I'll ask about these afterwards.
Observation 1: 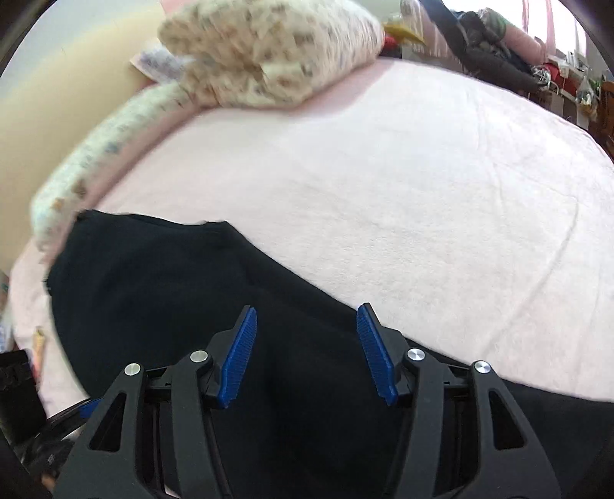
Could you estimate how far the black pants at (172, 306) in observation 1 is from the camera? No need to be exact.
Approximately 0.18 m.
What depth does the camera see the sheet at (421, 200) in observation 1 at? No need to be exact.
Approximately 0.25 m.
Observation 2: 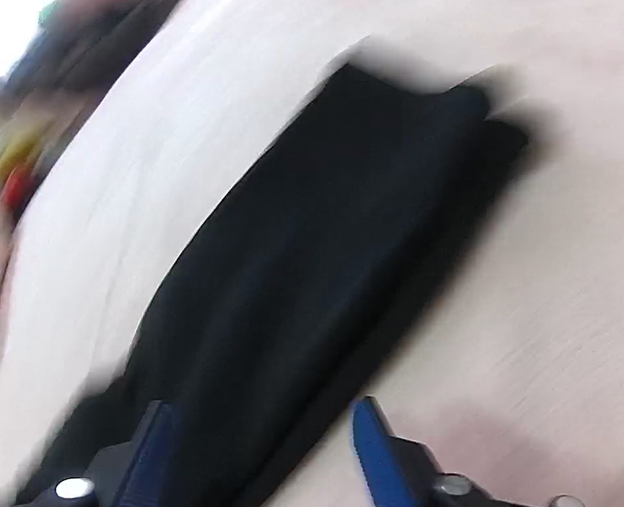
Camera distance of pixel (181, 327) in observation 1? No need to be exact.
Approximately 0.17 m.
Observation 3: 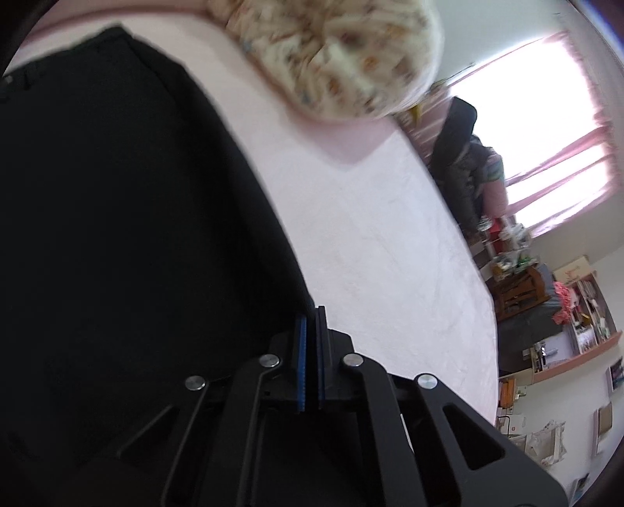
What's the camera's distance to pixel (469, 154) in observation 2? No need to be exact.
Approximately 0.18 m.
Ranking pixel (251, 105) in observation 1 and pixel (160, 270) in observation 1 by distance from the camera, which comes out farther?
Pixel (251, 105) in observation 1.
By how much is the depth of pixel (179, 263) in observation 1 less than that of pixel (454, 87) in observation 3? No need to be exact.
1.10 m.
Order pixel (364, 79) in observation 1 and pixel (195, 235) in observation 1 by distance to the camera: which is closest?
Pixel (195, 235) in observation 1.
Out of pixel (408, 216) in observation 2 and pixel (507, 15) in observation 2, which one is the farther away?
Pixel (507, 15) in observation 2.
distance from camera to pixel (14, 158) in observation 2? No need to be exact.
Approximately 1.51 m.
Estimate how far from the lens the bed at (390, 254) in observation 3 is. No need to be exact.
Approximately 0.33 m.
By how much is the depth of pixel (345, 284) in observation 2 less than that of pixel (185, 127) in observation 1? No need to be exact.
0.32 m.
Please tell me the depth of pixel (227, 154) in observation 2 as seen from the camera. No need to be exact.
Approximately 0.35 m.
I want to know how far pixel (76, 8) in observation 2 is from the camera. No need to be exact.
Approximately 1.19 m.
